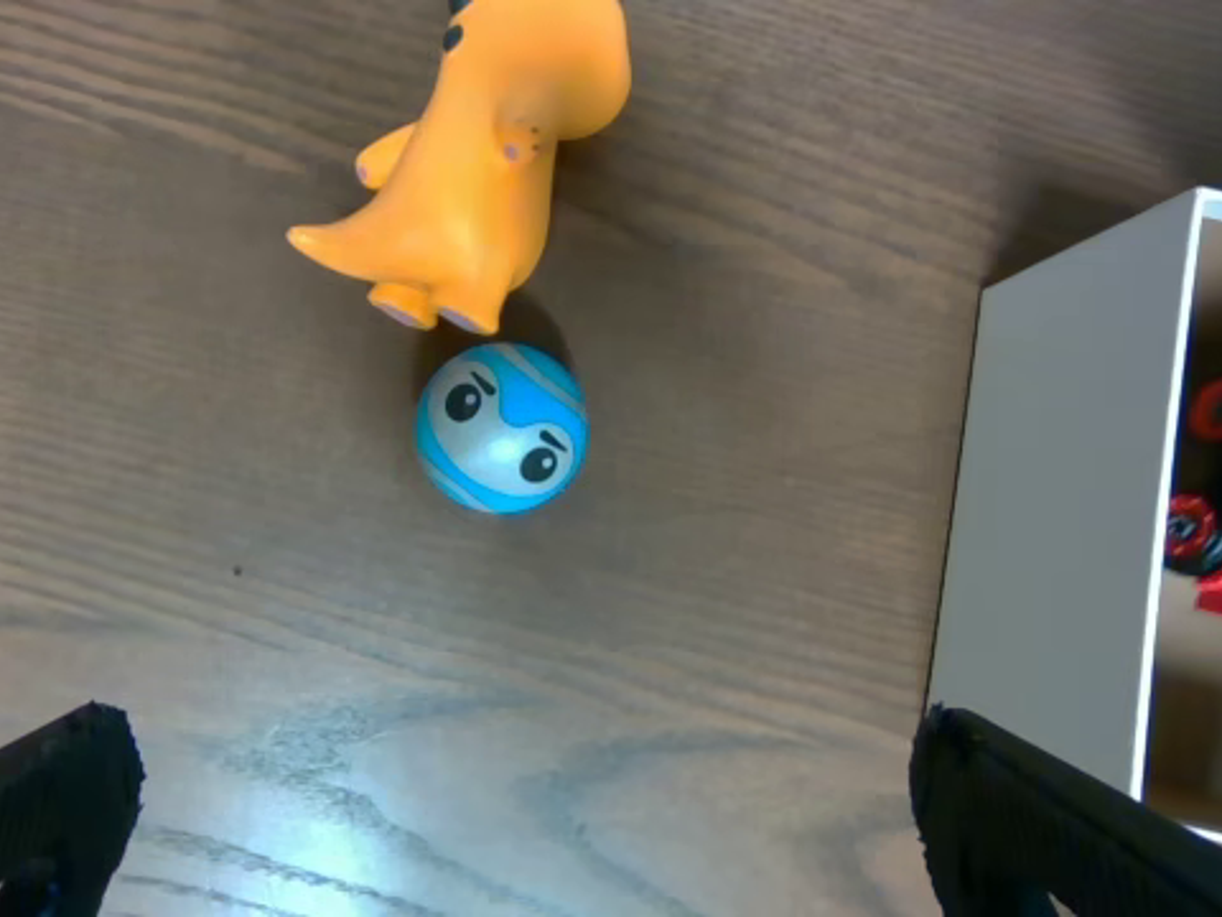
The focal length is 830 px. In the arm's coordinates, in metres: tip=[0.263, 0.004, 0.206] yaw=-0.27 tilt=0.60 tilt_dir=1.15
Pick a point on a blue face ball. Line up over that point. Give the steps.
Blue face ball: pixel (500, 403)
Spot straight below the gripper: (451, 629)
Gap right in the image ≈ 0.012 m
Gap up in the image ≈ 0.074 m
Image right, in the arm's axes = (cos(yaw), sin(yaw)) = (cos(-0.27), sin(-0.27)) = (0.964, -0.267)
Image up, in the arm's axes = (-sin(yaw), cos(yaw)) = (0.267, 0.964)
Move = gap right × image right + gap up × image up = 0.012 × (0.964, -0.267) + 0.074 × (0.267, 0.964) = (0.031, 0.068) m
Goal = tip + move = (0.263, 0.004) + (0.031, 0.068) = (0.294, 0.072) m
Distance to move = √(0.031² + 0.068²) = 0.075 m
Lined up before moving (within 0.02 m)? 0.075 ≥ 0.02, so no
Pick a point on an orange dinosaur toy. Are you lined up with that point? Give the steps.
Orange dinosaur toy: pixel (444, 238)
Spot straight below the gripper: (451, 629)
Gap right in the image ≈ -0.007 m
Gap up in the image ≈ 0.128 m
Image right, in the arm's axes = (cos(yaw), sin(yaw)) = (cos(-0.27), sin(-0.27)) = (0.964, -0.267)
Image up, in the arm's axes = (-sin(yaw), cos(yaw)) = (0.267, 0.964)
Move = gap right × image right + gap up × image up = -0.007 × (0.964, -0.267) + 0.128 × (0.267, 0.964) = (0.027, 0.125) m
Goal = tip + move = (0.263, 0.004) + (0.027, 0.125) = (0.290, 0.129) m
Distance to move = √(0.027² + 0.125²) = 0.128 m
Lined up (within 0.02 m)? 0.128 ≥ 0.02, so no
